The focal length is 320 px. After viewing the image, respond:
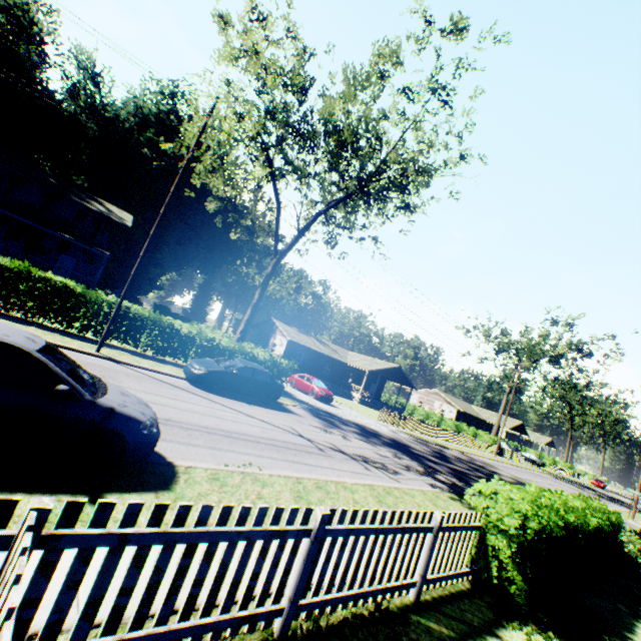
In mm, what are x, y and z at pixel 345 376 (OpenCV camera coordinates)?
(3551, 8043, 46375)

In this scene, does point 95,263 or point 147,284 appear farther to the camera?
point 147,284

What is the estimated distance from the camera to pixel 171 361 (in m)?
18.4

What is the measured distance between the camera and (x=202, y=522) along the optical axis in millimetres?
2758

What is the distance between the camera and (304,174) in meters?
22.5

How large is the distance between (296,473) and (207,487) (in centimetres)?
316

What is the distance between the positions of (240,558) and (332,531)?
1.08 m

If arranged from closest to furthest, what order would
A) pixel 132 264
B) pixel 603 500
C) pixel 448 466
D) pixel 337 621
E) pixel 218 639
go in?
pixel 218 639 < pixel 337 621 < pixel 448 466 < pixel 603 500 < pixel 132 264

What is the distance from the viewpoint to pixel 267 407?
15609 mm

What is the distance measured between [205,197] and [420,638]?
61608mm

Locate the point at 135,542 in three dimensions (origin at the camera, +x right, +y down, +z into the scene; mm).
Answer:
(-1394, 1674, 2418)

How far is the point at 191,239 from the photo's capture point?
184 ft

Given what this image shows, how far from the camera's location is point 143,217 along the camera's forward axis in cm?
4847

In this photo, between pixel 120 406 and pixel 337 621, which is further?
pixel 120 406

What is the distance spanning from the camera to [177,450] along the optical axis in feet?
22.6

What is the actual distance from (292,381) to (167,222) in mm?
35269

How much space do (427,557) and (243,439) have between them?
5886 millimetres

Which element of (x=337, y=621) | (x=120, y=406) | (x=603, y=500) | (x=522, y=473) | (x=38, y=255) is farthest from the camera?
(x=603, y=500)

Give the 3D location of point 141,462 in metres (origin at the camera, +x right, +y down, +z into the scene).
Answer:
(-2.93, 2.32, 5.25)

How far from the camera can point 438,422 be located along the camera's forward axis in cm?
4928

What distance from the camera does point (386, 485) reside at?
9734 millimetres

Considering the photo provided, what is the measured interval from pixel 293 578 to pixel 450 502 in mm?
9104

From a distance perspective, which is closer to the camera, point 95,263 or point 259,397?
point 259,397
